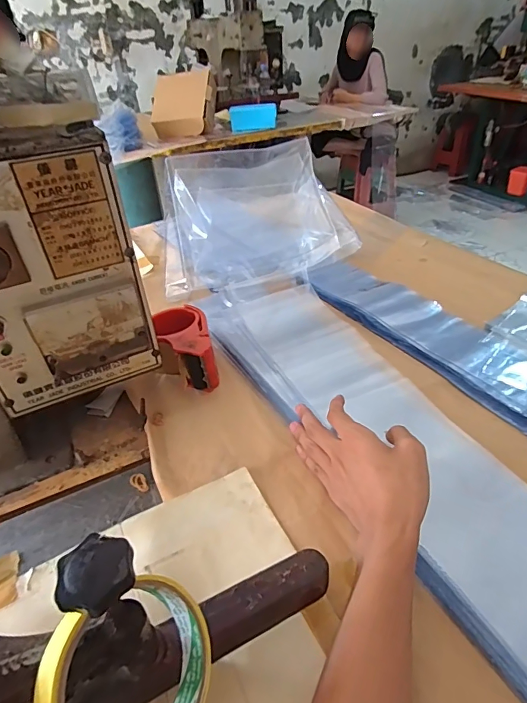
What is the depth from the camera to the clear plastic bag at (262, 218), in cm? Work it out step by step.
Opposite edges: (165, 278), (361, 242)
Real size across the view ≈ 37.4 cm
Apparent size = √((361 − 165)² + (278 − 242)²) = 199 px
Focal length ≈ 420 px
Distance from the camera = focal length × real size / apparent size = 420 × 37.4 / 199 = 78.9 cm
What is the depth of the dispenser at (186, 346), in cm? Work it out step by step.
Opposite edges: (182, 305), (203, 391)
Real size across the view ≈ 11.8 cm
Apparent size = √((203 − 182)² + (391 − 305)²) = 89 px
Distance from the camera = focal length × real size / apparent size = 420 × 11.8 / 89 = 55.7 cm
